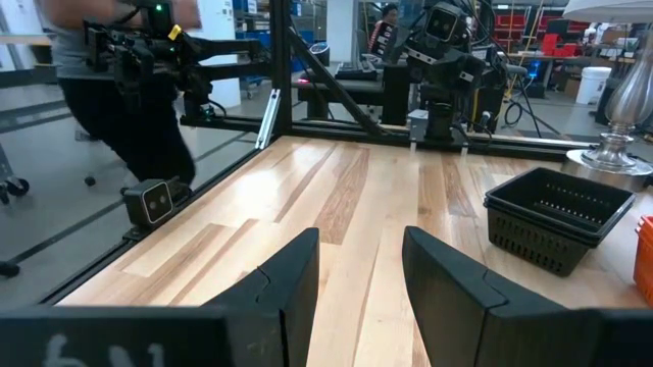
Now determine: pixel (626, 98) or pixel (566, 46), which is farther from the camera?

Pixel (566, 46)

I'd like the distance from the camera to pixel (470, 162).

Roughly 0.632 metres

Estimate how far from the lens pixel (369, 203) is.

Roughly 0.485 metres

